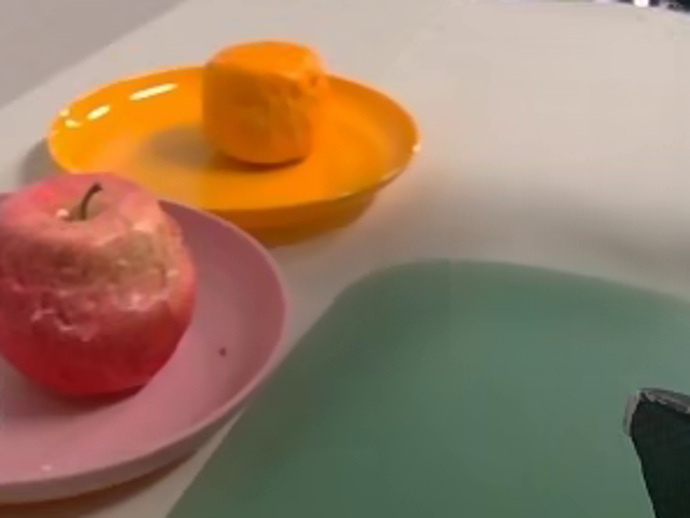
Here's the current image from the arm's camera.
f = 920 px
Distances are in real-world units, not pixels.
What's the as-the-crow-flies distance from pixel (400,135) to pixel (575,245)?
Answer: 4.5 inches
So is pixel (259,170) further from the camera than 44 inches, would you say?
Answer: no
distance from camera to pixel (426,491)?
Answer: 11.4 inches
